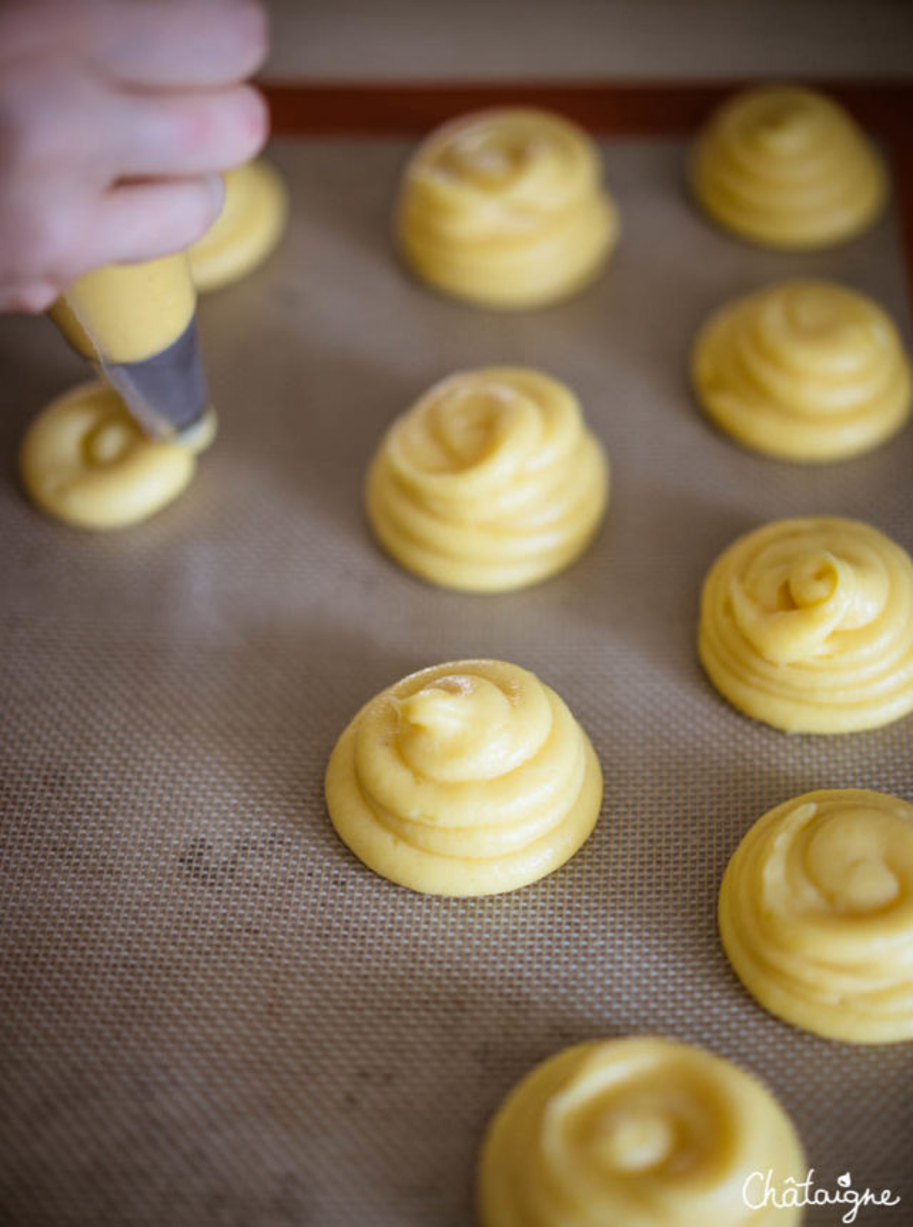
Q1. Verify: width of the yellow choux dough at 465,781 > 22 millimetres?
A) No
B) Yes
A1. B

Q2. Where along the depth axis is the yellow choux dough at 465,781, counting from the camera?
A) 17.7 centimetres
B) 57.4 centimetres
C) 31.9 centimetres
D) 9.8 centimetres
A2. C

